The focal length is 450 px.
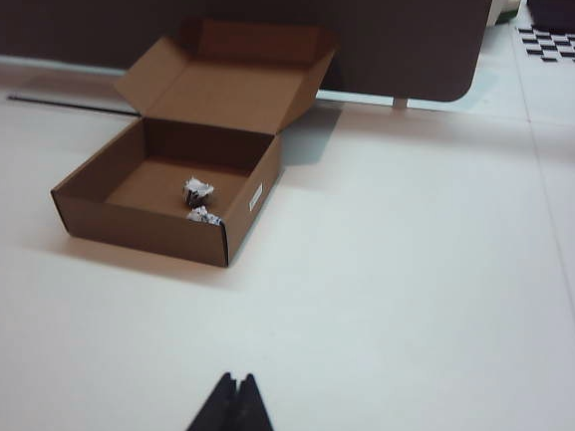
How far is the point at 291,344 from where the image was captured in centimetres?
41.2

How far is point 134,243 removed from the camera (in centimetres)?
50.6

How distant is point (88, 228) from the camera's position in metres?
0.511

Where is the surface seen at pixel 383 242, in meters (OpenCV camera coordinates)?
(0.109, 0.031, 0.517)

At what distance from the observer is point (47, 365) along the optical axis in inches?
15.68

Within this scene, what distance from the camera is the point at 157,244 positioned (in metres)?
0.496

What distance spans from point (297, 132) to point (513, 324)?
16.45 inches

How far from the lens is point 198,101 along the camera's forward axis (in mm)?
658

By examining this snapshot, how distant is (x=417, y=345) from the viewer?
41.1cm

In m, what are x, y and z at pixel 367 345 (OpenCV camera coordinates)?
(0.072, 0.118, 0.411)

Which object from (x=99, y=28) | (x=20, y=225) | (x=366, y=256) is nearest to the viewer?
(x=366, y=256)

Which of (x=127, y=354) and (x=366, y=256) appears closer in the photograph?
(x=127, y=354)

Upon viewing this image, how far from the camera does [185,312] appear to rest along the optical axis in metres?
0.443

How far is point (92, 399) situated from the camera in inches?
14.68

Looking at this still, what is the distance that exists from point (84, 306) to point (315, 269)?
0.777ft

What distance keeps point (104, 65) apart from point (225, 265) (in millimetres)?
600

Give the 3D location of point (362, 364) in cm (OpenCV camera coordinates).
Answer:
(6.5, 13.0, 39.6)

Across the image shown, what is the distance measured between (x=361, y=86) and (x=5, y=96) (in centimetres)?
64.4

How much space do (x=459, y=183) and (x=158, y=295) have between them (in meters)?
0.406

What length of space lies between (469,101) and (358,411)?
2.010 ft

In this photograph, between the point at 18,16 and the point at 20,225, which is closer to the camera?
the point at 20,225

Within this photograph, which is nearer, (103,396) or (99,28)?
(103,396)

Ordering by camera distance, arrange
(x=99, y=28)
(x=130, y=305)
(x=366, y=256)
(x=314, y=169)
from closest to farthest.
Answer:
(x=130, y=305)
(x=366, y=256)
(x=314, y=169)
(x=99, y=28)
